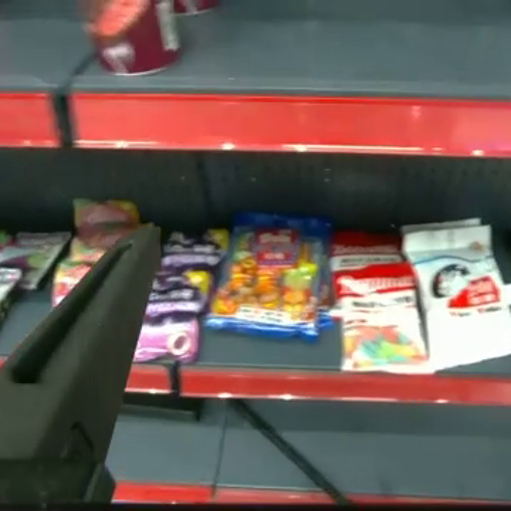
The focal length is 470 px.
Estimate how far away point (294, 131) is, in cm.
34.5
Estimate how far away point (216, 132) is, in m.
0.348
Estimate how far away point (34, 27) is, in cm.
43.3
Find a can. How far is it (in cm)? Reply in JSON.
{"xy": [132, 23], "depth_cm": 33.3}
